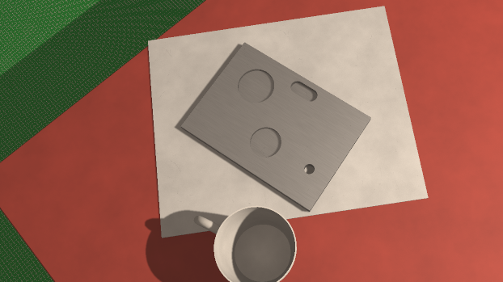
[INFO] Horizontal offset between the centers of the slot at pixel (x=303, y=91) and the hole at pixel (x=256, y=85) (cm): 6.7 centimetres
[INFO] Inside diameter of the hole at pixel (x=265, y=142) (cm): 4.3 centimetres
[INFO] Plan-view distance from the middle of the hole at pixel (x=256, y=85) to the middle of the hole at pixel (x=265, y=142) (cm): 8.4 centimetres
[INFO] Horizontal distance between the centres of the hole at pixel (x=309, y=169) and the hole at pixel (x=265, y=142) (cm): 7.0 centimetres
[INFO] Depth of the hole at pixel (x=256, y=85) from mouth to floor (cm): 0.5 centimetres
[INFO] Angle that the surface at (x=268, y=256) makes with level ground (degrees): 0°
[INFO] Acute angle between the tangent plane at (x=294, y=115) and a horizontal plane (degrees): 0°
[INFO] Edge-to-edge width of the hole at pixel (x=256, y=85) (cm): 5.1 centimetres
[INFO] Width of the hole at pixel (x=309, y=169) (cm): 1.4 centimetres
